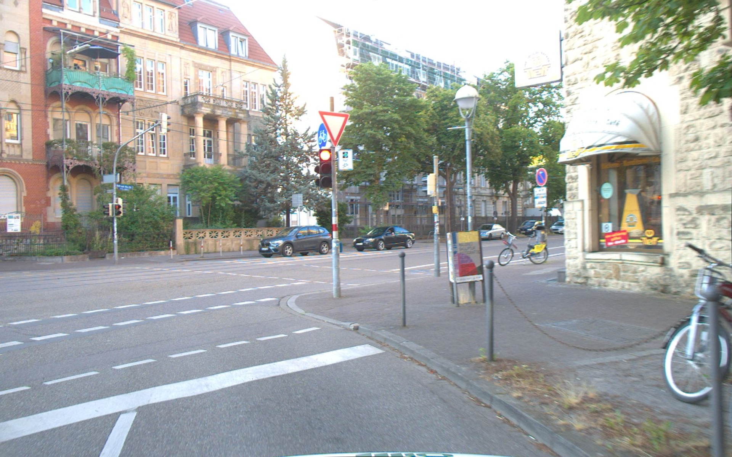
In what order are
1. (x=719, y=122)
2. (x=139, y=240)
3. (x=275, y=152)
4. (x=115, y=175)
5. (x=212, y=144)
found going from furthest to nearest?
(x=212, y=144) → (x=275, y=152) → (x=115, y=175) → (x=139, y=240) → (x=719, y=122)

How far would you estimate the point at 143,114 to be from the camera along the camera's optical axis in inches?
1602

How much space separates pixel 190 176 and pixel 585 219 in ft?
100

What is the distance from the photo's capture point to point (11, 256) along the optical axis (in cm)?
3190

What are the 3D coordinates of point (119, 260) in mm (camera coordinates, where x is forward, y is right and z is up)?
(30187, -12407, -1656)

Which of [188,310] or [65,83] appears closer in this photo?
[188,310]

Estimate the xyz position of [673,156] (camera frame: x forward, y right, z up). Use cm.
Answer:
(1041, 511, 111)

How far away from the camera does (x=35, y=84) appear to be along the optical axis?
35.0 m

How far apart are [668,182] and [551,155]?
4925cm

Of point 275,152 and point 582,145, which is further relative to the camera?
point 275,152

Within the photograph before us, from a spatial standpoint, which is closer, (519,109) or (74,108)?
(74,108)

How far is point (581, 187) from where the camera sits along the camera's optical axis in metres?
12.4

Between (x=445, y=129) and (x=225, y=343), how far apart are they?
144 feet

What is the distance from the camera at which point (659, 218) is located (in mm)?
11055

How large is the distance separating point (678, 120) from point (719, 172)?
3.88 feet

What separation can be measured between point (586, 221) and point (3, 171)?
32.4 m

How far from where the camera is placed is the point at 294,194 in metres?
41.9

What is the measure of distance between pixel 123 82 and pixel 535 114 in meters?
39.4

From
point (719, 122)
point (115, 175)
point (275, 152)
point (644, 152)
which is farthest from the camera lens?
point (275, 152)

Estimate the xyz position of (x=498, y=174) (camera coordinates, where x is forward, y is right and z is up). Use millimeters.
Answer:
(61203, 12587, 4730)

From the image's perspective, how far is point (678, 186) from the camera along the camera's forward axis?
10363 millimetres

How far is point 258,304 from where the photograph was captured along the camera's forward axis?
1257 centimetres

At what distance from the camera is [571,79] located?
12.6 metres
